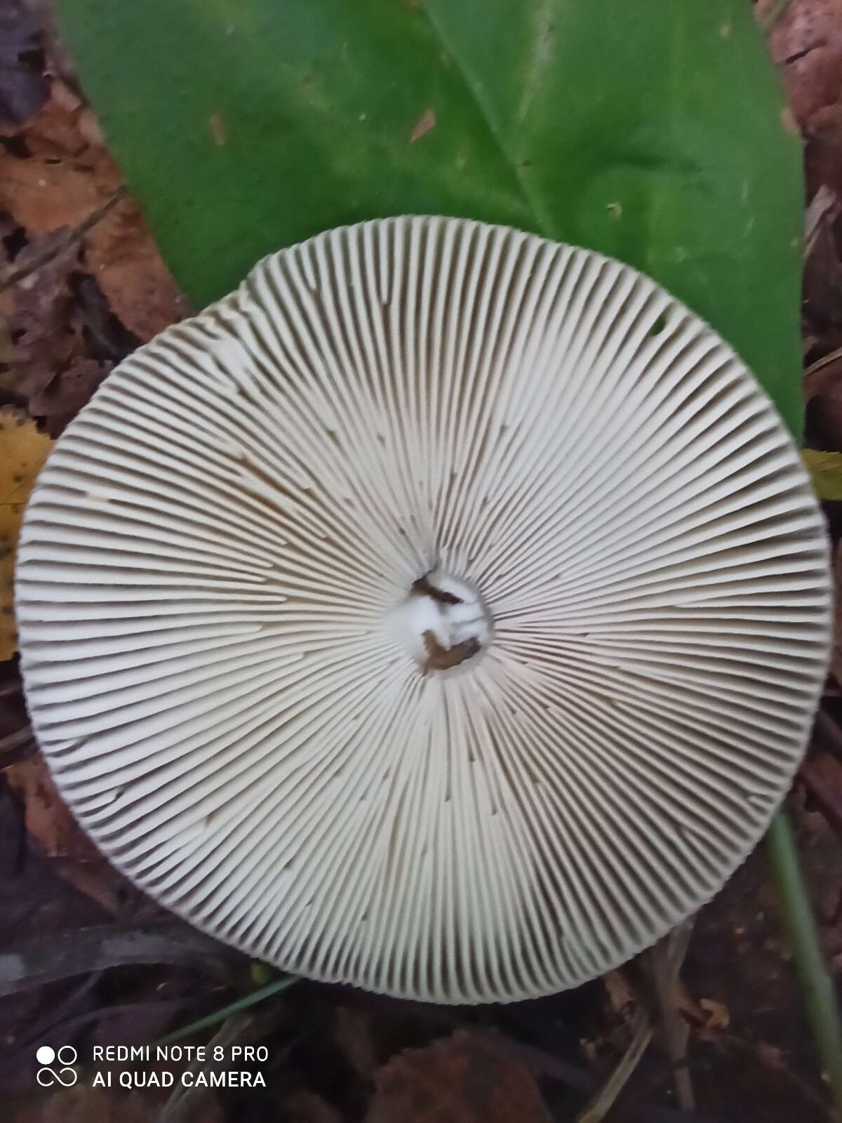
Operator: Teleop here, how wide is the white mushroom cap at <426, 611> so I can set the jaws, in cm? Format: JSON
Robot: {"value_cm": 8.8}
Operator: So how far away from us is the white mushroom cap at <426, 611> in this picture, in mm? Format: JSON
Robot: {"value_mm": 180}
